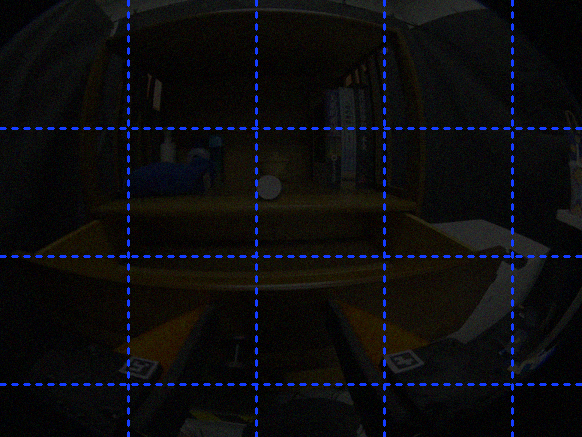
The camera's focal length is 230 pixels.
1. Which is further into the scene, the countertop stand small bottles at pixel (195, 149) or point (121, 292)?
the countertop stand small bottles at pixel (195, 149)
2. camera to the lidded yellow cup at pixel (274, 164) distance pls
22.7in
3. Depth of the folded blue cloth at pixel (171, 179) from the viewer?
15.6in
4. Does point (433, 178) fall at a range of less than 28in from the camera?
no
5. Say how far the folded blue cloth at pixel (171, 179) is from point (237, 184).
7.5in
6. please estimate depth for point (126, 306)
5.3in
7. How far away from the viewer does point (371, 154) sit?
19.0in
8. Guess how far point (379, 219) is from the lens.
17.9in
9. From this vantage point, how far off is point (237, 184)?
22.1in
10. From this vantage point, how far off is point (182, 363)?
2.8in
